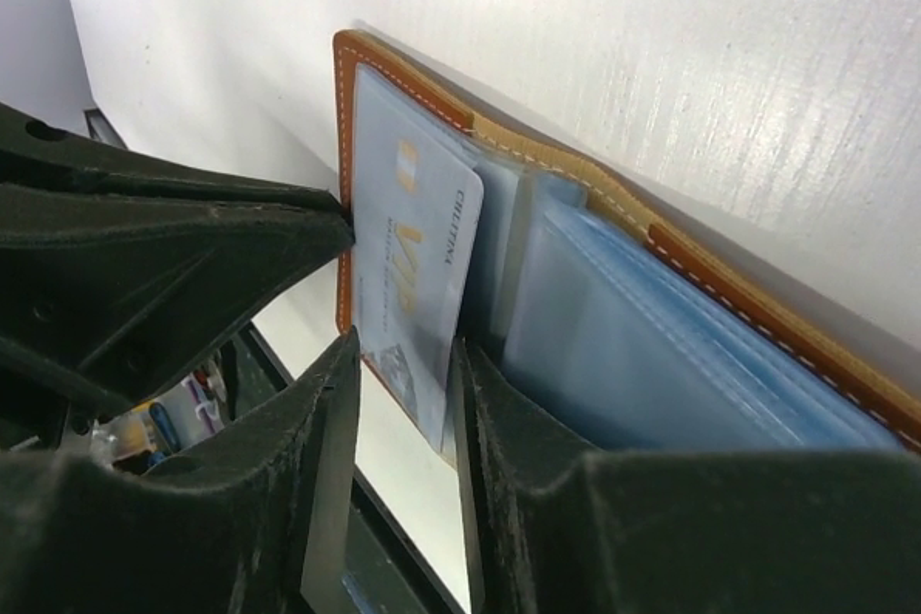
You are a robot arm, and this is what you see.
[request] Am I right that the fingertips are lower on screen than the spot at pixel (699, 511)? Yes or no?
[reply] no
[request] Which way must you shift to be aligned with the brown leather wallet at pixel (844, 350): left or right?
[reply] right
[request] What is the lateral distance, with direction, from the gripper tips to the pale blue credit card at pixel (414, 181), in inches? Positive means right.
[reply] 0.1
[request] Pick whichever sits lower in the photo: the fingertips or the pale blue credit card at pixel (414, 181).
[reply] the fingertips
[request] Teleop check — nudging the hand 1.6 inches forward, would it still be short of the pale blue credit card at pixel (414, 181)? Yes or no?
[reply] no
